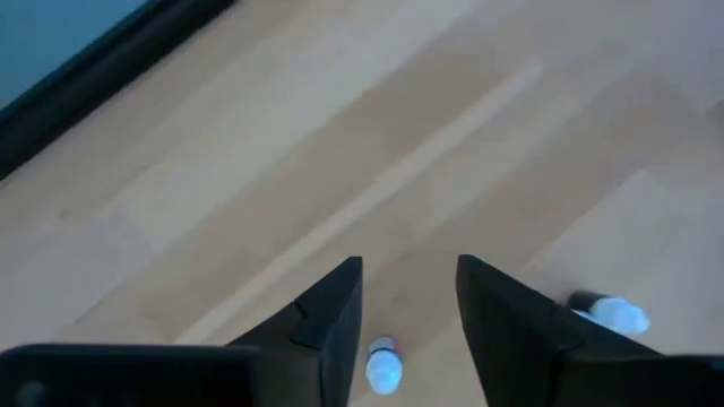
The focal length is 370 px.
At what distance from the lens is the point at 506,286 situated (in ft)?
0.265

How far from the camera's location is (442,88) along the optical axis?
22.5 cm

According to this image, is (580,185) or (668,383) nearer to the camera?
(668,383)

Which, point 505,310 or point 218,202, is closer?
point 505,310

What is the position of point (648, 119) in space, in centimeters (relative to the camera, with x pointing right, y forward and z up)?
(17.5, 22.3, 5.5)

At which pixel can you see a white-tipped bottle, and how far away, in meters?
(382,367), 0.175 meters

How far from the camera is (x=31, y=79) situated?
0.708 ft

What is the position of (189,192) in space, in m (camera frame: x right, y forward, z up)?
(-0.105, 0.218, 0.009)

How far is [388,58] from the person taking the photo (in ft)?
0.742

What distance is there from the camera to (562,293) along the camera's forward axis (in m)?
0.215

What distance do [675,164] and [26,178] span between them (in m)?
0.394

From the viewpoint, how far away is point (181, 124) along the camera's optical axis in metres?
0.221

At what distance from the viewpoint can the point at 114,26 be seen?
0.217 metres

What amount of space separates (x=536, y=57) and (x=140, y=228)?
263 millimetres

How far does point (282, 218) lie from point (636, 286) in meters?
0.214

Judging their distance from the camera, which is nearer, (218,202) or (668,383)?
(668,383)

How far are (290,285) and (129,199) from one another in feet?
0.359

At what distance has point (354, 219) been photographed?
0.217 m
